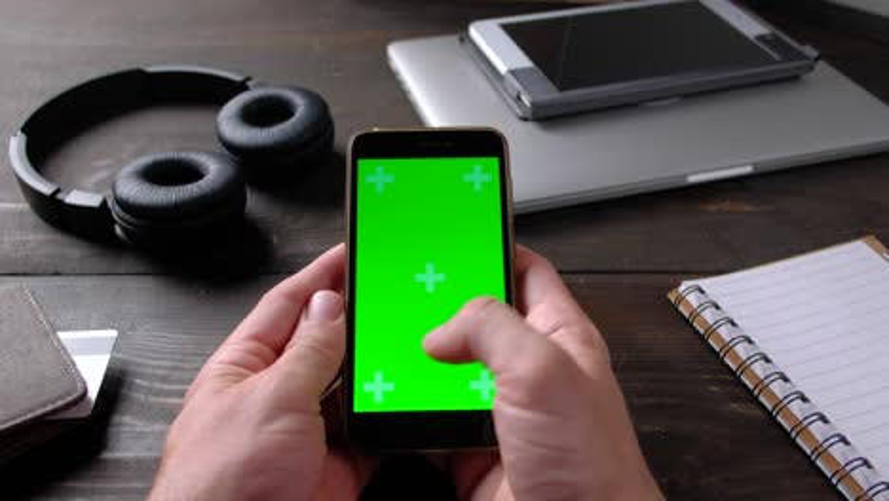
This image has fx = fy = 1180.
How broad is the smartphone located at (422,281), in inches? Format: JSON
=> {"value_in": 2.8}
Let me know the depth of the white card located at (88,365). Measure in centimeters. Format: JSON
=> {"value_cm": 52.7}
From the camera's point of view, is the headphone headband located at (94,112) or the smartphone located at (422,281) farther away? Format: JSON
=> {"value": "headphone headband"}
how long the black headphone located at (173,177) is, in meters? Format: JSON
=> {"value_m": 0.165}
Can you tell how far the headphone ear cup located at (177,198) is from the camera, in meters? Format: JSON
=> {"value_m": 0.562}
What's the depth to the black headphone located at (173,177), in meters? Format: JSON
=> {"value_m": 0.596}
